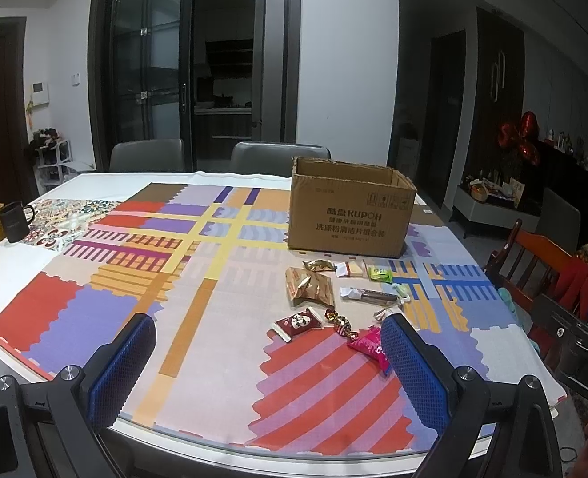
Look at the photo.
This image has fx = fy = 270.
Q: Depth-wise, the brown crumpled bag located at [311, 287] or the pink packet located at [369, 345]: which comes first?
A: Should be the pink packet.
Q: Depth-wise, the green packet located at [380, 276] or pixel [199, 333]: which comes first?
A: Should be pixel [199, 333].
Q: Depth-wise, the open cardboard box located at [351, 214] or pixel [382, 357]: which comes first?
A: Should be pixel [382, 357].
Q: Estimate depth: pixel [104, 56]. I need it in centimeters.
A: 134.4 cm or so.
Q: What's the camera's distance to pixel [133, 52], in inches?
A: 54.0 in from the camera.
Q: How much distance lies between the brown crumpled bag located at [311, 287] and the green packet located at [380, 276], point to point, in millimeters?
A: Best guess: 146 mm.
